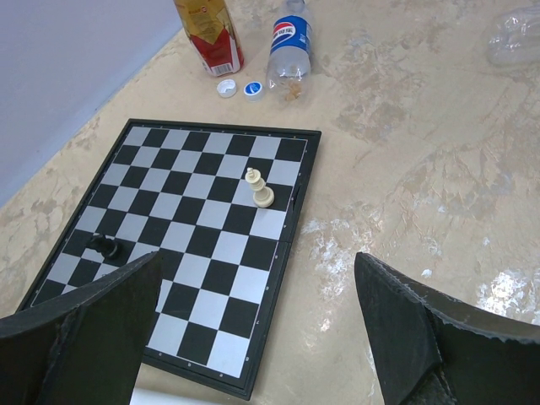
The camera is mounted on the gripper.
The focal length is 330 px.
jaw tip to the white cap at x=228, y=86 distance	44.8cm
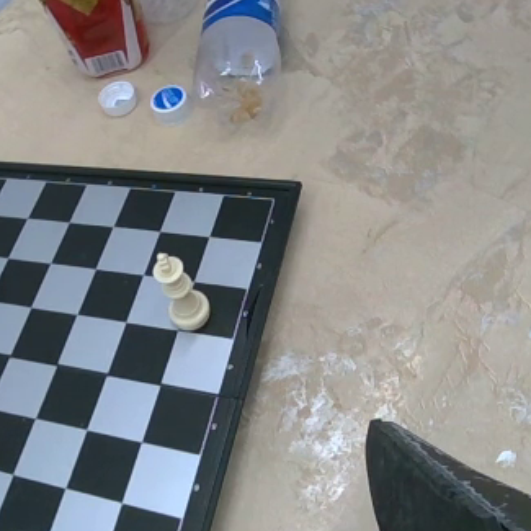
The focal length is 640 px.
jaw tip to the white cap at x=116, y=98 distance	44.3cm
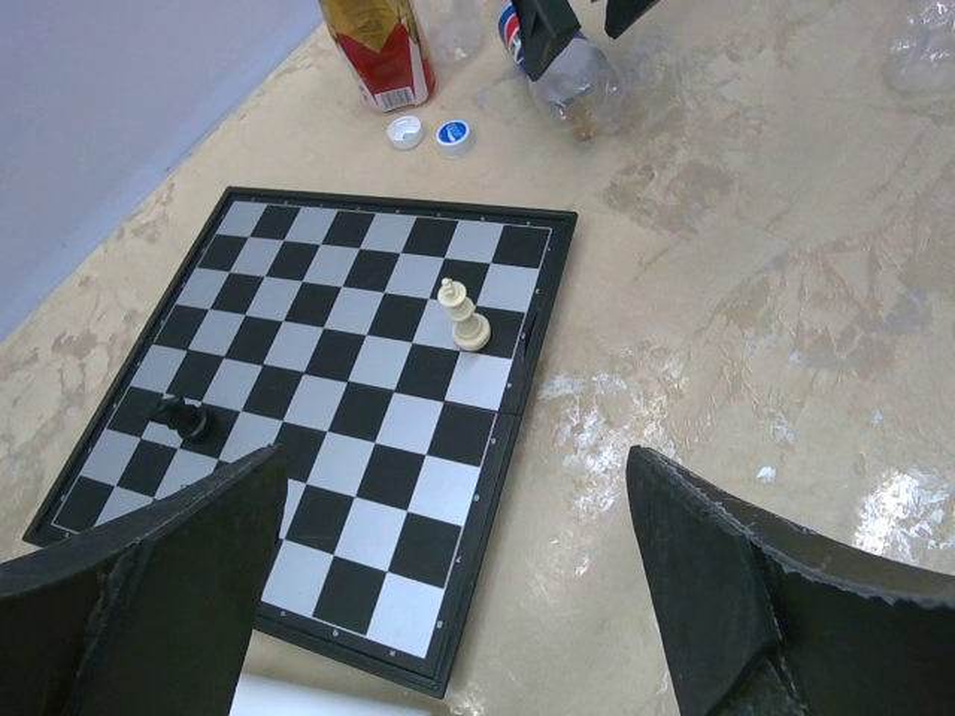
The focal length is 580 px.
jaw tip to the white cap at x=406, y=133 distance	43.5cm
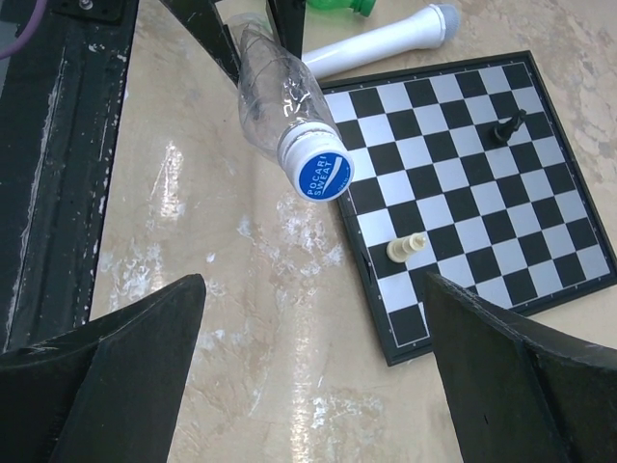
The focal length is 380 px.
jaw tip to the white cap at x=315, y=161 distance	5.3cm
